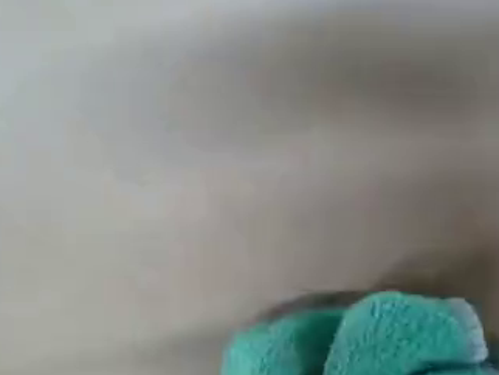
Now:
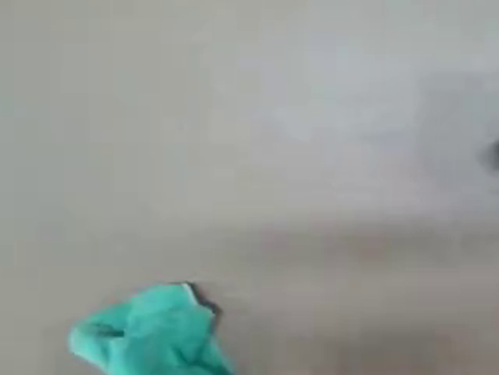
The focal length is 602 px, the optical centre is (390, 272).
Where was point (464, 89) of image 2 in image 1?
out of view
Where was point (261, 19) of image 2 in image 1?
out of view
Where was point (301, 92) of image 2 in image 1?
out of view
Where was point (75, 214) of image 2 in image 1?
out of view
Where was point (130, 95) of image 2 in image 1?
out of view
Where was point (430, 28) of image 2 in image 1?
out of view
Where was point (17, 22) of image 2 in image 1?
out of view
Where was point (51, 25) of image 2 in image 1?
out of view
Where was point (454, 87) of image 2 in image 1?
out of view
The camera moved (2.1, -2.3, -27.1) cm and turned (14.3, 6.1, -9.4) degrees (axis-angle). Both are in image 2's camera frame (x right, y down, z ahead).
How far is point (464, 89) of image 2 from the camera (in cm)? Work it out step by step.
In image 1: out of view, so can't triangulate
Depth by eye ≈ 40.4 cm
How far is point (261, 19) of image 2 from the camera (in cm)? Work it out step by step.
In image 1: out of view, so can't triangulate
Depth by eye ≈ 39.6 cm
